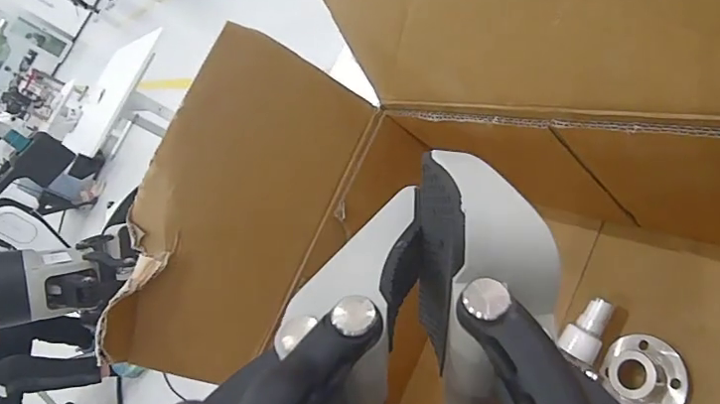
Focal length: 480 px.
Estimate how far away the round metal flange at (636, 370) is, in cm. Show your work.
Actual span ≈ 5.5 cm
Endpoints: (603, 360), (689, 388)
Apparent span = √((689 - 603)² + (388 - 360)²) = 90 px
Depth = focal length · actual span / apparent span = 480 · 5.5 / 90 = 29.3 cm
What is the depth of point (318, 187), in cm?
34.0
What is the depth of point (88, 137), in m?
1.888
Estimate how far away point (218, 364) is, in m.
0.315
